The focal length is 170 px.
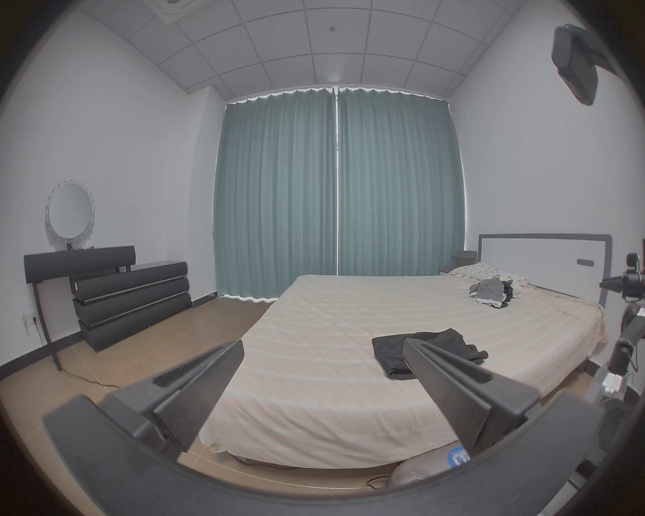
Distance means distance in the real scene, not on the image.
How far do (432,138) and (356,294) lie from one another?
2.303 m

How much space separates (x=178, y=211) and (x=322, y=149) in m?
1.876

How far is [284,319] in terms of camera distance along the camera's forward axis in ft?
2.295

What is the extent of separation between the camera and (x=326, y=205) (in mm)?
1995

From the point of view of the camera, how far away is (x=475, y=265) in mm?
1474

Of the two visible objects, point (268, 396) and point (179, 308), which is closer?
point (268, 396)

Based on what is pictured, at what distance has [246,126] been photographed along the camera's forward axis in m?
1.959

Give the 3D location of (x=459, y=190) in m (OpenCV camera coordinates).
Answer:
(1.802, -0.887, 1.833)

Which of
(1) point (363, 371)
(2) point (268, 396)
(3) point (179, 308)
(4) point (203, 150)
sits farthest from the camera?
(4) point (203, 150)

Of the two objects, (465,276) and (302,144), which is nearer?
(465,276)

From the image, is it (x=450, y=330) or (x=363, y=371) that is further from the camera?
(x=450, y=330)

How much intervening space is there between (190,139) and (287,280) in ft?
7.115

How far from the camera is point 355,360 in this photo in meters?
0.441

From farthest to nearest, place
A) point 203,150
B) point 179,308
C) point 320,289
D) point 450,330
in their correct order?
point 203,150 → point 179,308 → point 320,289 → point 450,330

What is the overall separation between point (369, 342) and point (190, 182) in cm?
232.2

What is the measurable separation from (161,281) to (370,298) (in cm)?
193.3

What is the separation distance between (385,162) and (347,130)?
625 mm

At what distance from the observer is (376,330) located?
0.615 metres

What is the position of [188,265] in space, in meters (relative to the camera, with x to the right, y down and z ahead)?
(-1.533, 0.089, 1.698)

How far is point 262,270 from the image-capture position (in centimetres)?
214.4

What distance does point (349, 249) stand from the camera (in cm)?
203.5

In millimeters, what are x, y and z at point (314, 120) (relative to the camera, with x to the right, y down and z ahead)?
(-95, -1772, 1890)

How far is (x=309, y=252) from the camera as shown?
6.805ft
